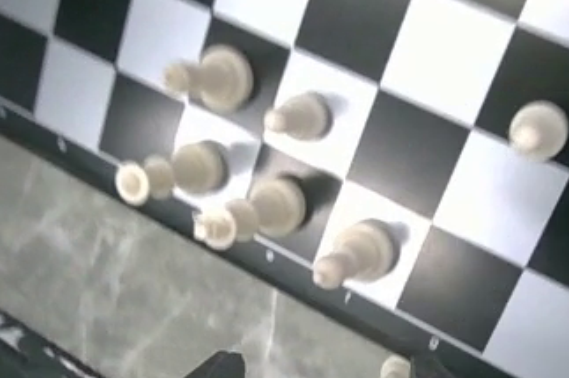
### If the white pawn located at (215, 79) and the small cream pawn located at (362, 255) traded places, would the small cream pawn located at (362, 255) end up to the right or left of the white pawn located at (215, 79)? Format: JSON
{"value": "left"}

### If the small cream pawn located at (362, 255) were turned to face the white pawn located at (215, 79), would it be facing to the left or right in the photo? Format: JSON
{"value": "left"}

